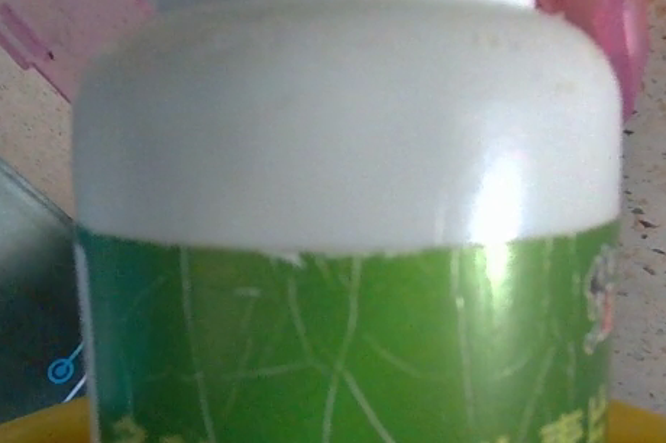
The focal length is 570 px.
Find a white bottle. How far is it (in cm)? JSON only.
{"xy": [345, 136], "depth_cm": 4.0}
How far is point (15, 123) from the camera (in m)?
0.29
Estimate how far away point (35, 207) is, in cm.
39.0
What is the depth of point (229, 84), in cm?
4.0
